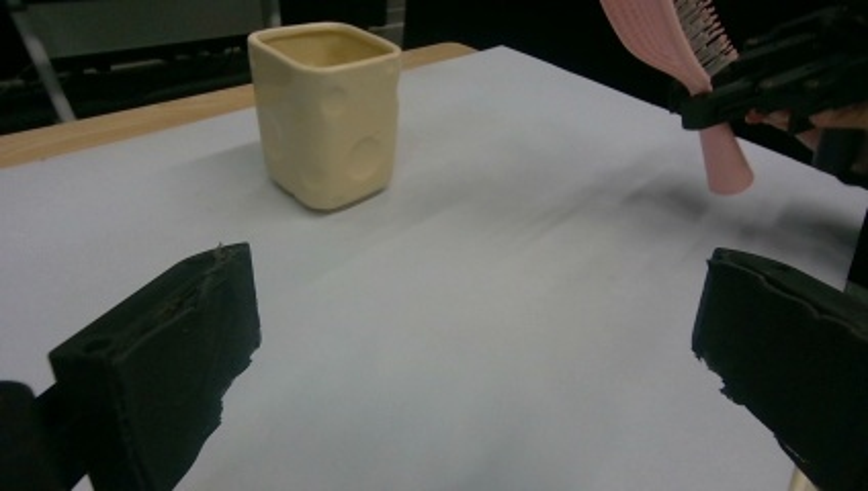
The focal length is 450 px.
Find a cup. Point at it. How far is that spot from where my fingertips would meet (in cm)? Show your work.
Where the fingertips would meet: at (473, 253), depth ≈ 11.2 cm
Cup: at (342, 148), depth ≈ 30.1 cm
Ahead = object depth − fingertip depth = 30.1 − 11.2 = 18.9 cm
Right of the fingertips ≈ -7.2 cm
Down from the fingertips ≈ -6.8 cm
Total distance = √(ahead² + right² + down²) = √(18.9² + (-7.2)² + (-6.8)²) = 21.3 cm
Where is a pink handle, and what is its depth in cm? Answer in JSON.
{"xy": [727, 170], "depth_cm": 32.6}
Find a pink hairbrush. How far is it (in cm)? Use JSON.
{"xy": [670, 33], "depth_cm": 26.4}
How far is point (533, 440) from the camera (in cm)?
22.1
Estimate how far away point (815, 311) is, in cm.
6.5
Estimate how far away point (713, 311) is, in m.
0.08
